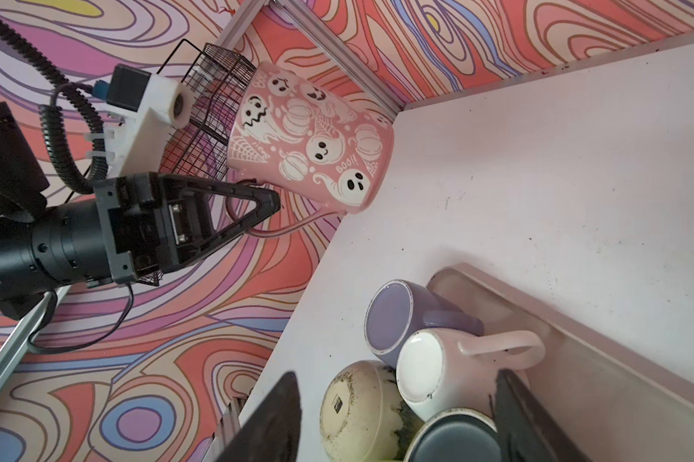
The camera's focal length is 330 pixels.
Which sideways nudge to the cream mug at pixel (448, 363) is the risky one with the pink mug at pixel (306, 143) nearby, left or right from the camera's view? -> left
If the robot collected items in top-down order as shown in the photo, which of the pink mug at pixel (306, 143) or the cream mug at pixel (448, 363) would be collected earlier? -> the pink mug
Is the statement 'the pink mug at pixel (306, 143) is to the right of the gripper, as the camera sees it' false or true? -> false
